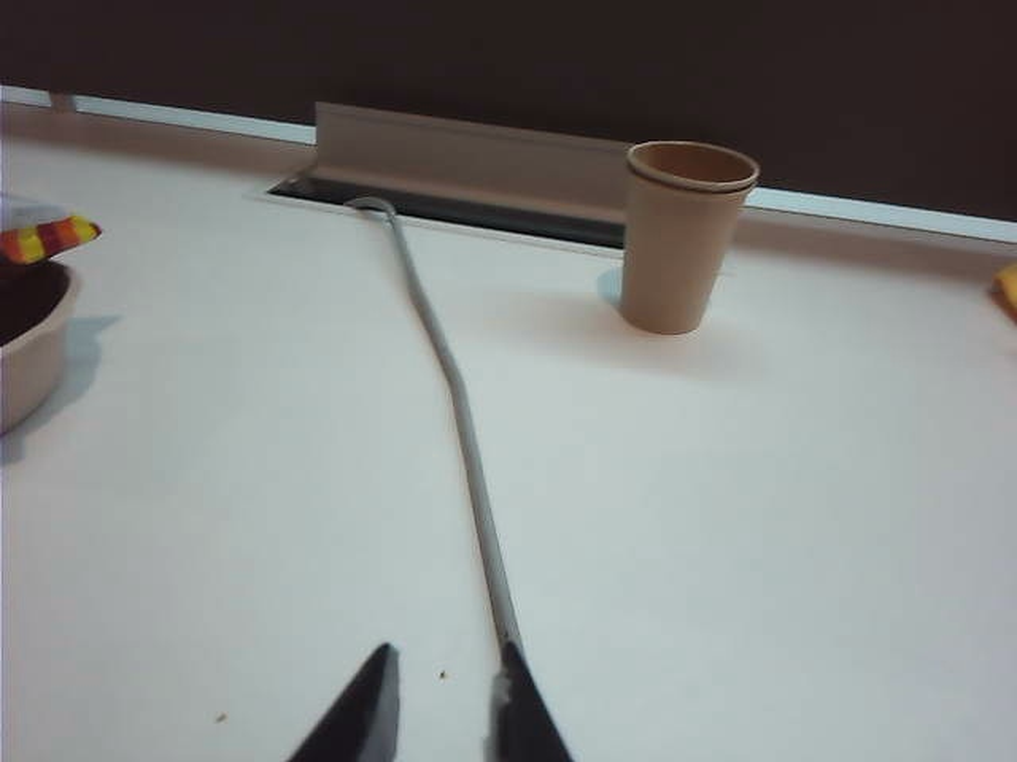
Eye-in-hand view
The cup @ (690, 189) is how far from the camera?
1. 38.8 centimeters
2. 20.1 centimeters
1
Does the cup @ (690, 189) measure less than 10 centimeters from side to side?
1. Yes
2. No
1
How long would the cup @ (690, 189) be if I held it up to a ruler?
1. 72.0 centimeters
2. 21.3 centimeters
3. 11.6 centimeters
4. 39.2 centimeters
3
